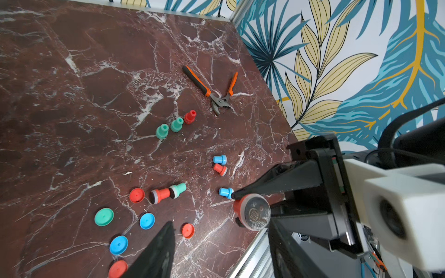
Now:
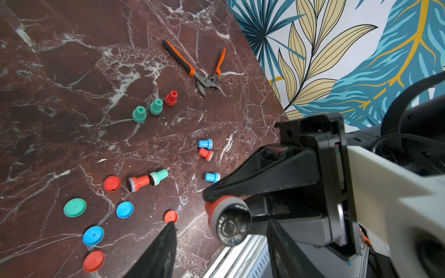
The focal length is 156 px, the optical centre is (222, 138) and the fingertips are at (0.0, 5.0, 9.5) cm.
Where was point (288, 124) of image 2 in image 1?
[297, 144]
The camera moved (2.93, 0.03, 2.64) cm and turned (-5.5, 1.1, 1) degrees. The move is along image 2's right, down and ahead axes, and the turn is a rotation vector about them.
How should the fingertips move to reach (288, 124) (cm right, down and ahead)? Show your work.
In image 1: (297, 144)
Lens distortion: small
Corrected for the turn = (297, 144) rotated by (5.5, -1.1, -1) degrees = (293, 128)
Disparity in x = 293 - 288 = 5 px, too small to triangulate
Depth ~ 14.8 cm
Right of the camera = (x - centre x) * depth / focal length = (288 - 222) * 14.8 / 156 = 6.3 cm
Down from the camera = (y - centre y) * depth / focal length = (124 - 138) * 14.8 / 156 = -1.3 cm
Offset = (right, down, depth) - fingertips = (6.3, -1.3, 14.8) - (0.0, 5.0, 9.5) = (6.3, -6.3, 5.3) cm
Is that point where the fingertips would close? no
